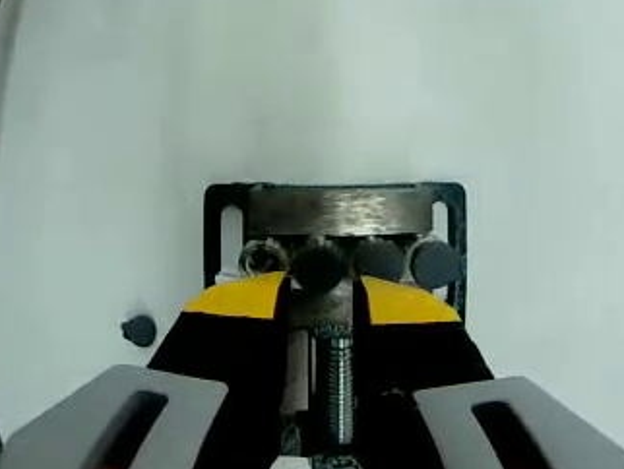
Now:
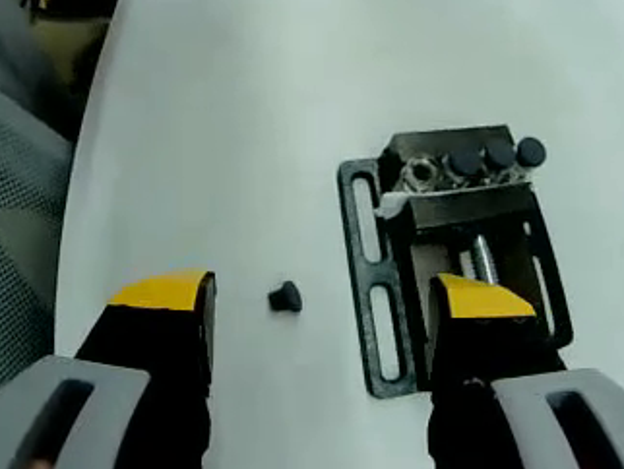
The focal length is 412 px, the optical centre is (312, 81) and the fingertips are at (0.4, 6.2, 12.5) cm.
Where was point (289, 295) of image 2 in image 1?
[135, 330]
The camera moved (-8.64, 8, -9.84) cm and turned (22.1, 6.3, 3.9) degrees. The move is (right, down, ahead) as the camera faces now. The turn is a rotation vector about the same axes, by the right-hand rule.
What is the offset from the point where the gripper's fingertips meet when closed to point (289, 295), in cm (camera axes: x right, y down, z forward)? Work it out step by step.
Same point in image 1: (135, 330)
Lens distortion: too large to triangulate
Estimated depth: about 20.1 cm
Right of the camera: about -1.2 cm
Down from the camera: about 11.6 cm
From the fingertips = (right, down, depth) - fingertips = (-1.2, 11.6, 20.1) - (0.4, 6.2, 12.5) = (-1.6, 5.4, 7.6) cm
Would closing now pinch that exact spot? no
